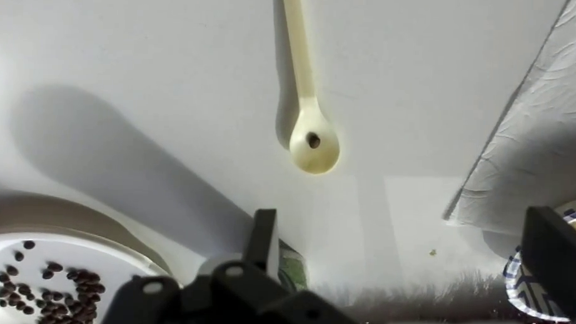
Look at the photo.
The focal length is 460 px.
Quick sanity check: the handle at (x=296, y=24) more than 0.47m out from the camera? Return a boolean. false
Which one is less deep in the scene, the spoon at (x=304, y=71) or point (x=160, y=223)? the spoon at (x=304, y=71)
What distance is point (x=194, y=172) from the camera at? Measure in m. about 0.350m
